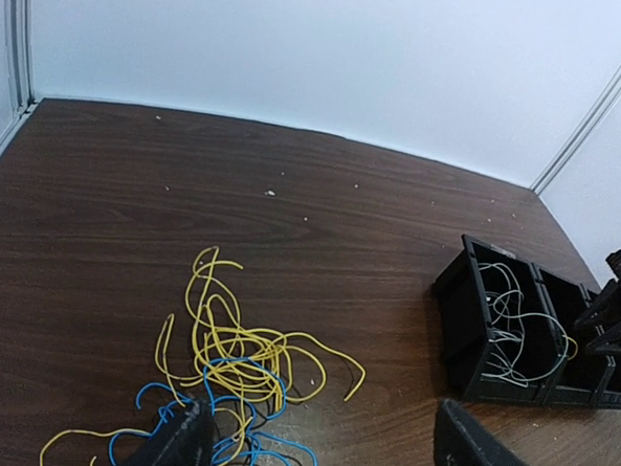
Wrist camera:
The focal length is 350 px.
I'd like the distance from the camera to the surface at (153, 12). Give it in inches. 16.0
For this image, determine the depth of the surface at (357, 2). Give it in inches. 17.9
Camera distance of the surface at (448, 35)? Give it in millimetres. 511
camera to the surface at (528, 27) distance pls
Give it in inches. 19.9
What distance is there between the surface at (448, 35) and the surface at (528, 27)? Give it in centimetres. 18.4
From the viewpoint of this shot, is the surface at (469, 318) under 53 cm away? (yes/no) yes
